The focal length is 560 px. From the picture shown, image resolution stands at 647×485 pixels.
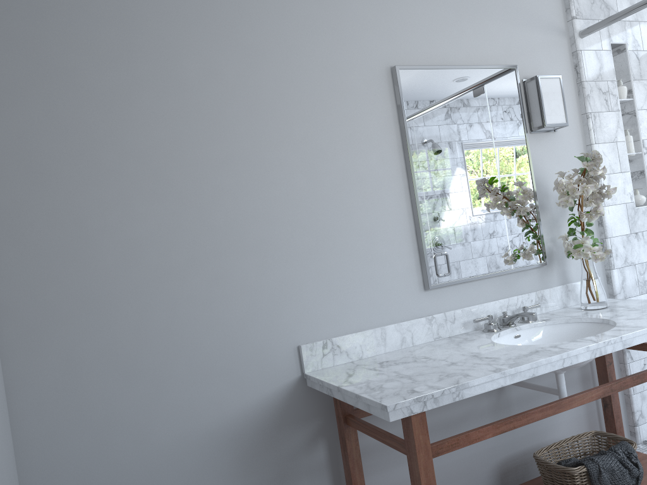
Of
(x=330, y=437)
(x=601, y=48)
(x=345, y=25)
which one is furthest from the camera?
(x=601, y=48)

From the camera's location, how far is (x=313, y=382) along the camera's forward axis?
6.93ft

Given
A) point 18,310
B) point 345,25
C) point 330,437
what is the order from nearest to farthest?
point 18,310 → point 330,437 → point 345,25

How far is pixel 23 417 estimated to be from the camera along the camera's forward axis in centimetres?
178

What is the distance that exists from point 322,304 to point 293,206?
1.34 ft

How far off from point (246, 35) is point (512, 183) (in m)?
1.38

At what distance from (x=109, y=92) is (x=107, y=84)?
0.03 m

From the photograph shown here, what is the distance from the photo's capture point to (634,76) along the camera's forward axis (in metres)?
5.88

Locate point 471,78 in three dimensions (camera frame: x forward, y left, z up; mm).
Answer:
(2578, -679, 755)

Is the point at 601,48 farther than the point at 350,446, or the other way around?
the point at 601,48

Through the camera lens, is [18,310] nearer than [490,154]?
Yes

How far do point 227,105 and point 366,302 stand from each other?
37.7 inches

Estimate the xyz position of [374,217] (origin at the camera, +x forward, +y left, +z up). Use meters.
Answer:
(2.35, -0.22, 0.10)

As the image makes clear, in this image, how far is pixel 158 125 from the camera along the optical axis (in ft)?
6.62

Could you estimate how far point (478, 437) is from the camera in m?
1.78

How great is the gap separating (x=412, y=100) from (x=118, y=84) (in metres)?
1.21

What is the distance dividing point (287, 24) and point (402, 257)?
3.50 feet

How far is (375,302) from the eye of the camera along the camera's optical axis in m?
2.33

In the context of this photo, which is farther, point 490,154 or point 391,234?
point 490,154

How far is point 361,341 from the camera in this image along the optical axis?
2268mm

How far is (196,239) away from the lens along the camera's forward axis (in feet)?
6.71

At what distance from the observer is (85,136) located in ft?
6.28

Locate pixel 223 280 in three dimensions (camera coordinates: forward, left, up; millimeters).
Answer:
(2076, 371, -139)
